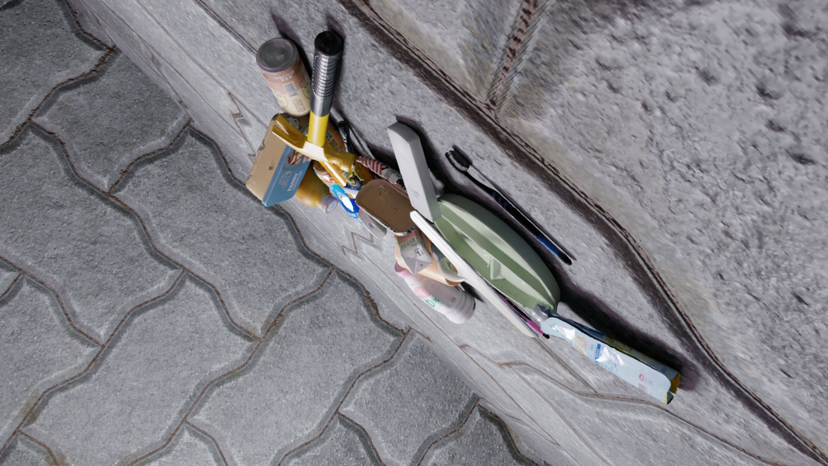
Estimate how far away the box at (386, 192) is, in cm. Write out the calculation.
Edge pixels: (362, 156), (381, 237)
True size ≈ 12.7 cm
Size in pixels = √((381 - 362)² + (237 - 156)²) = 83 px
Focal length ≈ 590 px
Distance from the camera = focal length · true size / size in pixels = 590 · 12.7 / 83 = 90.3 cm
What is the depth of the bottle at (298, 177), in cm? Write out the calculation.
Edge pixels: (256, 154), (337, 205)
True size ≈ 18.8 cm
Size in pixels = √((337 - 256)² + (205 - 154)²) = 96 px
Distance from the camera = focal length · true size / size in pixels = 590 · 18.8 / 96 = 115.5 cm
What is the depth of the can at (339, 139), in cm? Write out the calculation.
Edge pixels: (328, 120), (368, 181)
True size ≈ 12.4 cm
Size in pixels = √((368 - 328)² + (181 - 120)²) = 73 px
Distance from the camera = focal length · true size / size in pixels = 590 · 12.4 / 73 = 100.2 cm
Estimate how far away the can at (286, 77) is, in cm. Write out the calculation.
Edge pixels: (268, 39), (306, 115)
True size ≈ 12.1 cm
Size in pixels = √((306 - 268)² + (115 - 39)²) = 85 px
Distance from the camera = focal length · true size / size in pixels = 590 · 12.1 / 85 = 84.0 cm
